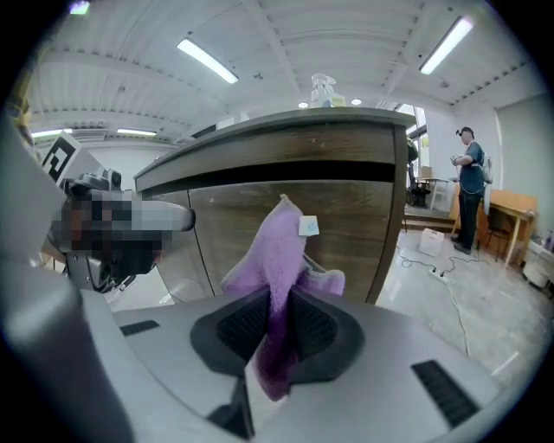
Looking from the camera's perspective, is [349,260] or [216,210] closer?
[349,260]

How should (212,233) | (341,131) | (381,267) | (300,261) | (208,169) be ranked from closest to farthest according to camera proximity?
(300,261) → (341,131) → (381,267) → (208,169) → (212,233)

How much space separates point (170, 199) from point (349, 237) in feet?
1.344

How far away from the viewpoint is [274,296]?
96 mm

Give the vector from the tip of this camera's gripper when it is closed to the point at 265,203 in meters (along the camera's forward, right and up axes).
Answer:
(0.091, -0.015, 0.080)

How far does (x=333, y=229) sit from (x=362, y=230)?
4.0cm

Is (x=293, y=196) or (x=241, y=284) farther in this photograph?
(x=293, y=196)

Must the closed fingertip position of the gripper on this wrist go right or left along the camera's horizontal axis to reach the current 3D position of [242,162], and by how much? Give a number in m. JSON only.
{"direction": "left", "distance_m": 0.049}

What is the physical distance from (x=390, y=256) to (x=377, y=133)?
168 mm

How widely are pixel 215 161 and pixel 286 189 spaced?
13.6 cm

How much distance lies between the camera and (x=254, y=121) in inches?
6.15

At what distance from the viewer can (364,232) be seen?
16.0cm

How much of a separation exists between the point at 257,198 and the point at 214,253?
0.566ft

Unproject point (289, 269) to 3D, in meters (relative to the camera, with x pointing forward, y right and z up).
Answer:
(0.101, 0.008, -0.038)

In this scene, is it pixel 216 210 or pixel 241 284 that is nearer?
pixel 241 284

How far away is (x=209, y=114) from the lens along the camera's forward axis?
2.783m

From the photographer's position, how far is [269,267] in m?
0.103

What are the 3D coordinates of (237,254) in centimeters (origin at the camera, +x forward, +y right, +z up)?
(24.8, -8.3, -6.6)

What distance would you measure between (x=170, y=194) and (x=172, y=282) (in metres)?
0.407

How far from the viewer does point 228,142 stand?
7.26 inches

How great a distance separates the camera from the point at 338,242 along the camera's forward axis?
6.96 inches

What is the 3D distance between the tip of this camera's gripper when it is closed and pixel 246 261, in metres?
0.029

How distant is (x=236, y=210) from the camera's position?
220 mm

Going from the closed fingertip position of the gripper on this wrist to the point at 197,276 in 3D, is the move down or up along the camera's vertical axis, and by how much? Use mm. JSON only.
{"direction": "down", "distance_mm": 110}

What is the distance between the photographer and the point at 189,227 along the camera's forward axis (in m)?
0.115

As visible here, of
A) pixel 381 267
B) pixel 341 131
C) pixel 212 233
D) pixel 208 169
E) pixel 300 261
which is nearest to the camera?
pixel 300 261

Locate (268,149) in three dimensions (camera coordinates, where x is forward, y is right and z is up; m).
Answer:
(0.169, -0.015, 0.102)
